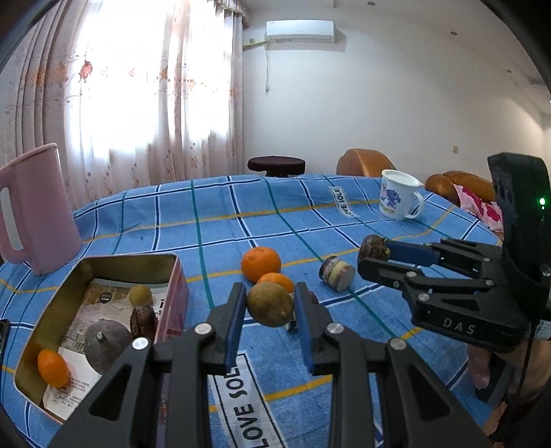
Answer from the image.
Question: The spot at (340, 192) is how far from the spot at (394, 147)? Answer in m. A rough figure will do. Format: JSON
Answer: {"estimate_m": 2.3}

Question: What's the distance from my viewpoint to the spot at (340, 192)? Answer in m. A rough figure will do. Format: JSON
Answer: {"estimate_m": 0.5}

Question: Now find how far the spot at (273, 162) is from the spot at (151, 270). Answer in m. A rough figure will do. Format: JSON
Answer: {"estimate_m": 2.0}

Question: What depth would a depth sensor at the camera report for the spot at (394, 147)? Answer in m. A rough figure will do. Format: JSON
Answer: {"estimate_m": 2.1}

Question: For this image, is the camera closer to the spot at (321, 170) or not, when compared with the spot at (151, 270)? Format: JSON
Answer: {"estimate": false}

